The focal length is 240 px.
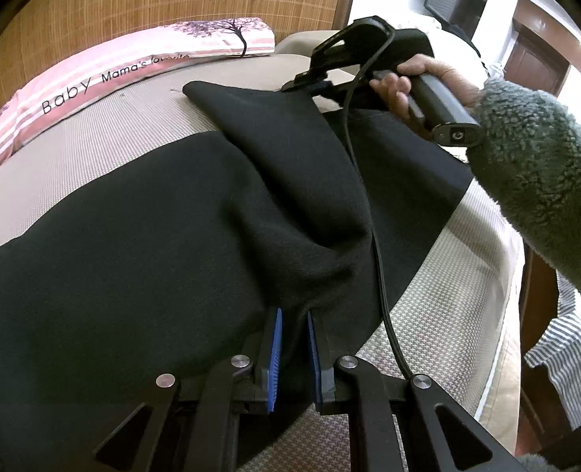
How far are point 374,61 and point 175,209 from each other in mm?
218

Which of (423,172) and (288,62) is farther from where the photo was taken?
(288,62)

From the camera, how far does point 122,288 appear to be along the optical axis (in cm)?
11.3

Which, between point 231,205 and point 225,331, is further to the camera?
point 231,205

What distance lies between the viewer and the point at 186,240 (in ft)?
0.450

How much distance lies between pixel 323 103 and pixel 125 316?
329 millimetres

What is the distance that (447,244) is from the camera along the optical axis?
0.176 meters

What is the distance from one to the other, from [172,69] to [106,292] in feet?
1.418

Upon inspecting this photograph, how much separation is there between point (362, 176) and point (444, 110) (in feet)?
0.307

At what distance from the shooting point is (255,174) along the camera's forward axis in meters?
0.174

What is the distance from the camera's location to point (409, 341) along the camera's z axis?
0.122m

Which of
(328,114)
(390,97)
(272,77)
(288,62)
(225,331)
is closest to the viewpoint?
(225,331)

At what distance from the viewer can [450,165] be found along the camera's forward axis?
9.96 inches

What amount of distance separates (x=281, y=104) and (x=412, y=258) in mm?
200

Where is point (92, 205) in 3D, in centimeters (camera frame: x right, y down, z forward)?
(-15.0, -2.6, 13.7)

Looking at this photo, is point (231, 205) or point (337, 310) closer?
point (337, 310)

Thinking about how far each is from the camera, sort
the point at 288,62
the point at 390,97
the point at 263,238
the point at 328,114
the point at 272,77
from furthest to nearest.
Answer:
1. the point at 288,62
2. the point at 272,77
3. the point at 328,114
4. the point at 390,97
5. the point at 263,238

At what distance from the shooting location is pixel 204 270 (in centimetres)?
12.9

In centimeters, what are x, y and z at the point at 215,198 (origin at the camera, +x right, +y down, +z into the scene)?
(-5.1, -2.6, 15.8)

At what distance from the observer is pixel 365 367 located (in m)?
0.068

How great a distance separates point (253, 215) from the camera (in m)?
0.149

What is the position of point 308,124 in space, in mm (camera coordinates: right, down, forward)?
(17, -107, 213)

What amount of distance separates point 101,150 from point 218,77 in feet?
0.759
